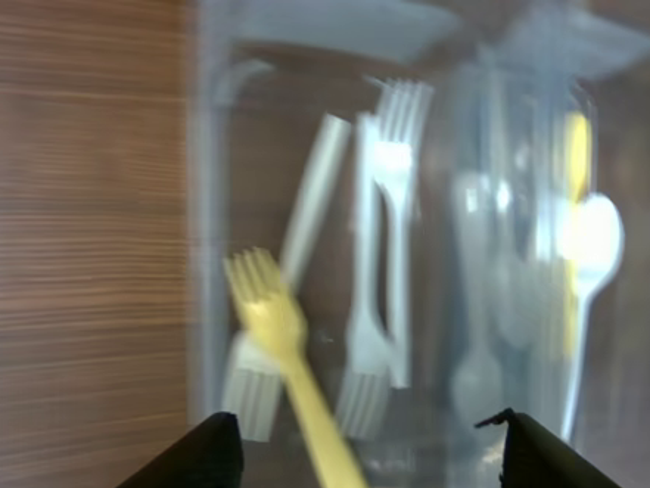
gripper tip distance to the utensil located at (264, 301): 16 cm
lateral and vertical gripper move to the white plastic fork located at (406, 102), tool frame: Right: 2 cm; up: 4 cm
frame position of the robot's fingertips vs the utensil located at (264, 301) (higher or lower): Lower
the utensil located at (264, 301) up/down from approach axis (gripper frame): Down: 5 cm
